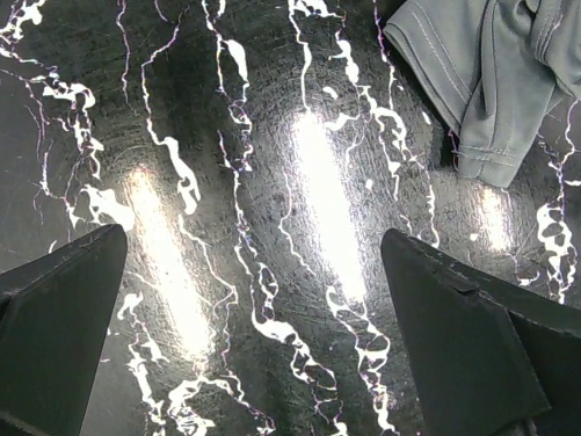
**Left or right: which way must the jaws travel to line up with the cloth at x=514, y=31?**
right

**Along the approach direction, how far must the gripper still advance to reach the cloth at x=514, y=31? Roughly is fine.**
177 mm

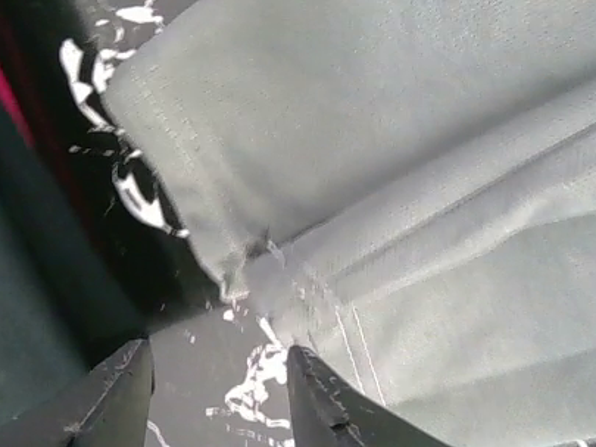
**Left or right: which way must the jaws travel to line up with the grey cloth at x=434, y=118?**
right

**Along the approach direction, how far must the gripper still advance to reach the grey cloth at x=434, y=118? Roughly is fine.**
76 mm

